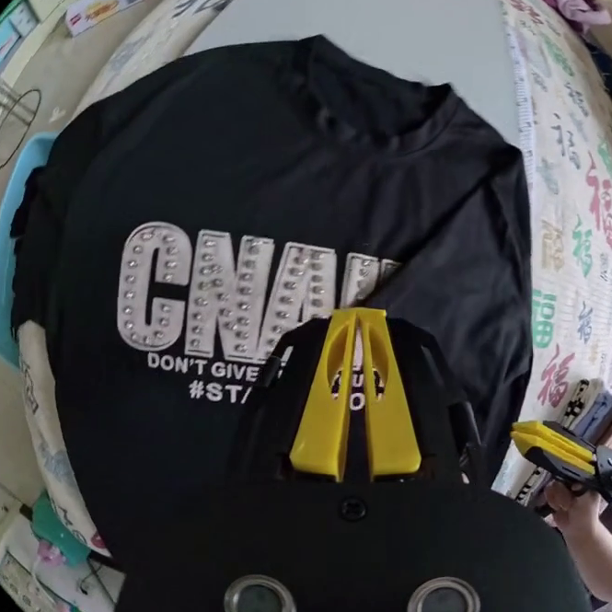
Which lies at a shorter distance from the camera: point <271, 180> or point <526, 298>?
Point <271, 180>
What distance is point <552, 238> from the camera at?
28.8 centimetres
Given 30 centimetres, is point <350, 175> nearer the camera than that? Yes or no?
Yes
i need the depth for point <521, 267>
25.8 centimetres
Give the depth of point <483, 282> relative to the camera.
25.2 centimetres
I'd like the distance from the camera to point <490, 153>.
24.4 centimetres
